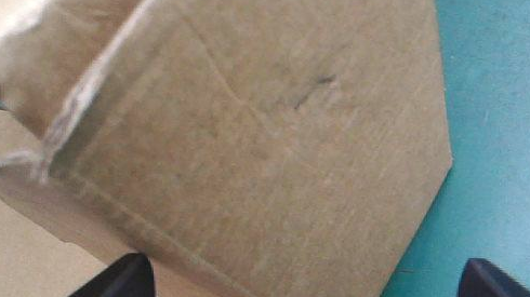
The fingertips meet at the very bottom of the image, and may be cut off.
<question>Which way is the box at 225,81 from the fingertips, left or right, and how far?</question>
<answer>0.6 inches left</answer>
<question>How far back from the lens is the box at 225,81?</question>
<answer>4.0 inches</answer>
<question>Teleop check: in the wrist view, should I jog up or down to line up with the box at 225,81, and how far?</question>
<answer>2.0 inches up</answer>
